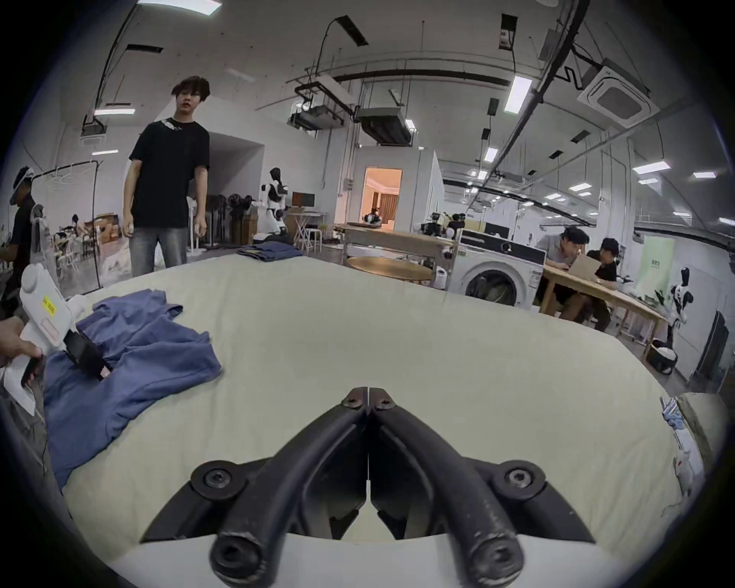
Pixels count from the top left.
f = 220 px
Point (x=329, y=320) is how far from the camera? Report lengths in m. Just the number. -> 0.485
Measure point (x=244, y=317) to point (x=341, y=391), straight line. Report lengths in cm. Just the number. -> 28.5
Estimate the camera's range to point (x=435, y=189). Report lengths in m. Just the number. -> 6.270
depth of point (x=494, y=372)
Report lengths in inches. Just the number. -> 14.3
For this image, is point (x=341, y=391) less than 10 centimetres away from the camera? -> No.
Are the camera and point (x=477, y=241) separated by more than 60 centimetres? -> Yes.
